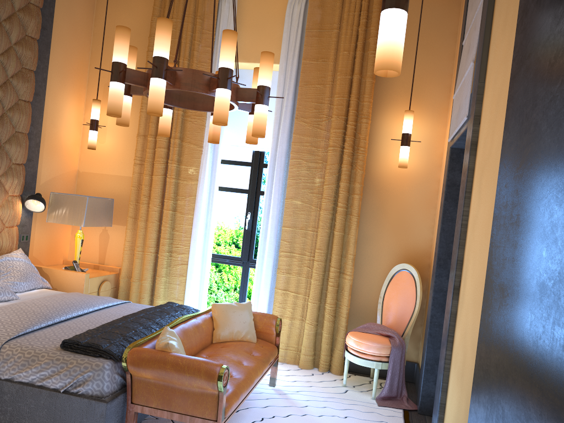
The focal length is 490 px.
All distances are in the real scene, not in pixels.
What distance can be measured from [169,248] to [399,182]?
7.98 ft

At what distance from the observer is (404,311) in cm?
445

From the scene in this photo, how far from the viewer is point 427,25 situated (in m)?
4.72

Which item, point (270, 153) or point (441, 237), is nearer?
point (441, 237)

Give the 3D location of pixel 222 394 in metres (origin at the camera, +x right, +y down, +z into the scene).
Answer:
(-0.33, 0.96, 2.72)

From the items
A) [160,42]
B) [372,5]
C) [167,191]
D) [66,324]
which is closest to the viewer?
[160,42]

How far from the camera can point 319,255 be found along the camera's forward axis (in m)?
4.69

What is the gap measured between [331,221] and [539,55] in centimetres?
381

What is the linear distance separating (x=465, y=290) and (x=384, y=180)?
2246 mm

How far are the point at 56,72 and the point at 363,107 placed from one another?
313cm

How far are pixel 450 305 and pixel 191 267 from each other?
2.89 metres

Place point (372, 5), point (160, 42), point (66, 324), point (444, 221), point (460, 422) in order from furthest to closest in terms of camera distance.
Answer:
1. point (372, 5)
2. point (444, 221)
3. point (66, 324)
4. point (160, 42)
5. point (460, 422)

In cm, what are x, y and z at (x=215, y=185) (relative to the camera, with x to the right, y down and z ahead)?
(-69, -37, 507)

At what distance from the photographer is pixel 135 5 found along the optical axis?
17.6 feet

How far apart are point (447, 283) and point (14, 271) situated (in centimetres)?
367

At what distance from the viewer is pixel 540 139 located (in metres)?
0.85

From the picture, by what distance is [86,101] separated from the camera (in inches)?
216

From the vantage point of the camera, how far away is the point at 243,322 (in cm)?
399

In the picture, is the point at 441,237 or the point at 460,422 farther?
the point at 441,237

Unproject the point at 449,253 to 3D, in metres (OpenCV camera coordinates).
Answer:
(1.33, 0.25, 3.90)

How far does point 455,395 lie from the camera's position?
8.58ft

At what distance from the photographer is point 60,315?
3458 mm

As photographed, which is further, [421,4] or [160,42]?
[421,4]
